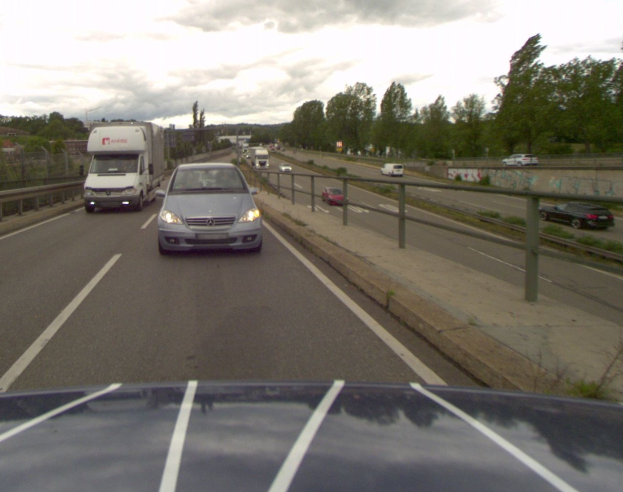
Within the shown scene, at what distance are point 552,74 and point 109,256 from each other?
6492 centimetres

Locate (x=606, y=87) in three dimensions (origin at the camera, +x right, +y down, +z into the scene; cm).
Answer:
(2916, -1696, 5265)

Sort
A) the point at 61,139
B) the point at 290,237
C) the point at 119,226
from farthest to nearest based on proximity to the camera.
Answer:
the point at 61,139
the point at 119,226
the point at 290,237

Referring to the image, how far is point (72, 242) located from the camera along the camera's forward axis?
8.66 m

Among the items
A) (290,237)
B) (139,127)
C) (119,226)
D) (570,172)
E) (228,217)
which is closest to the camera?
(228,217)

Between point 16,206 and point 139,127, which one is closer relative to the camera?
point 16,206

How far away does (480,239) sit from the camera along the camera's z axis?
101ft

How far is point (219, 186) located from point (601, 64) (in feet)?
199

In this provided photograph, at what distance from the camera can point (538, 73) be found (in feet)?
207

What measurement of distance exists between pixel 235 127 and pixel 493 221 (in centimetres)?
4309

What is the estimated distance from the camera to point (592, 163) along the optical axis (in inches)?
2149

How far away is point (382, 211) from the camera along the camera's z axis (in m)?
40.1

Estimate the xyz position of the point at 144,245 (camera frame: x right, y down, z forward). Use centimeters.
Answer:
(-348, 6, 856)

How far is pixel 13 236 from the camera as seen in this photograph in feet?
30.2

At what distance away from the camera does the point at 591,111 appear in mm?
53974

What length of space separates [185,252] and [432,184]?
188ft

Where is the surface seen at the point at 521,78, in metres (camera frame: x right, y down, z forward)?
(26.59, -22.72, 64.23)

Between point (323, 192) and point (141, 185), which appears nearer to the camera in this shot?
point (141, 185)

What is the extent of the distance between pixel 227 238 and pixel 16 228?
254 inches

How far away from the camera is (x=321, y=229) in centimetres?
998

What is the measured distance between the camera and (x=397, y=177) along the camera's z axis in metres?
70.7

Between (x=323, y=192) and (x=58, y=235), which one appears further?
(x=323, y=192)

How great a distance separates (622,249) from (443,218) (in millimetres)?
12793
